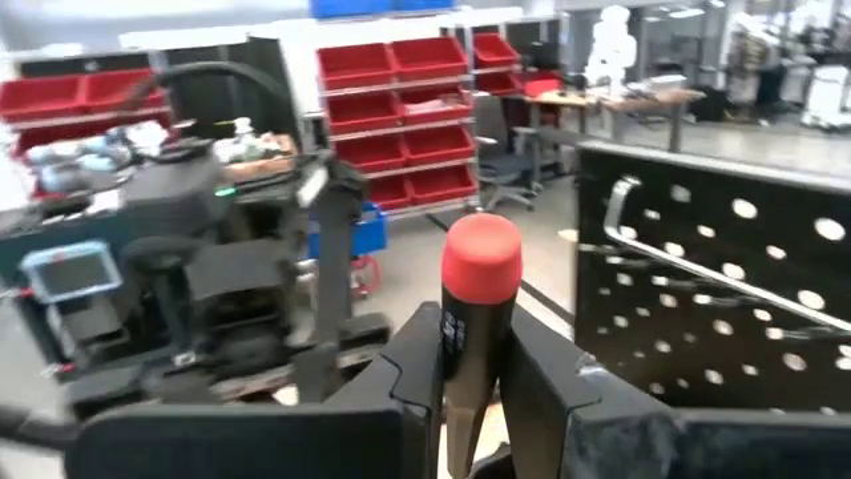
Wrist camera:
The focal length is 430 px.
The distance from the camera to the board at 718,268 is 167 mm.
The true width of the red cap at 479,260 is 13 mm.
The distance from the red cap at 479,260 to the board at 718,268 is 144 mm.
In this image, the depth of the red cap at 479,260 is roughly 69 mm.
